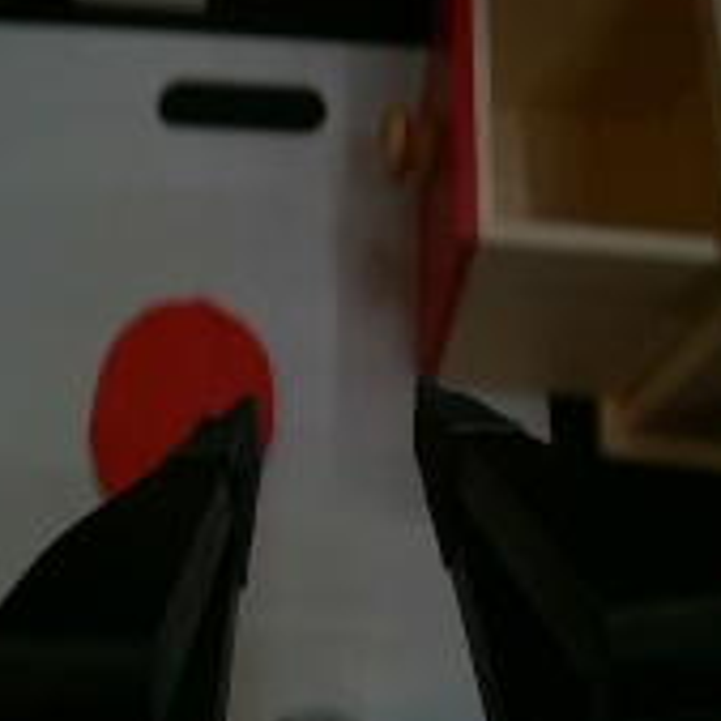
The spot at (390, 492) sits 30.6 cm from the camera.
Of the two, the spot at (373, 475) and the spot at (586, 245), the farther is the spot at (373, 475).
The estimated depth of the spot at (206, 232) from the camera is 33.6 cm.
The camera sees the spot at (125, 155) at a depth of 34.6 cm.
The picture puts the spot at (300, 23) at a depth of 38.5 cm.
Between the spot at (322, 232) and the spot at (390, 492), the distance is 10.7 cm.
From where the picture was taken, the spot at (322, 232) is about 34.3 cm away.
